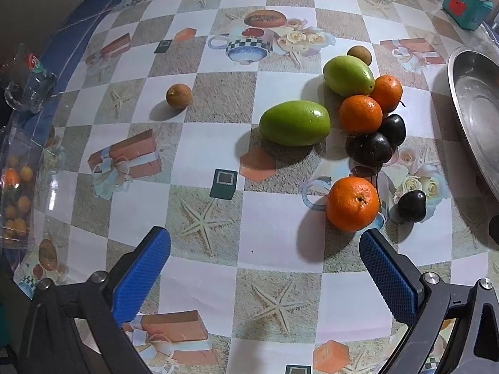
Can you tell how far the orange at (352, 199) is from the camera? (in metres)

It's 0.145 m away.

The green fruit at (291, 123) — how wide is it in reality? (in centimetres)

I'd put it at 3.6 cm.

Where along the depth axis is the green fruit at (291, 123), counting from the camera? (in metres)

Approximately 0.169 m.

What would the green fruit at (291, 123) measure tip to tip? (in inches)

around 2.2 in

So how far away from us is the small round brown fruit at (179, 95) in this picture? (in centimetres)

The camera is 19.8 cm from the small round brown fruit at (179, 95).

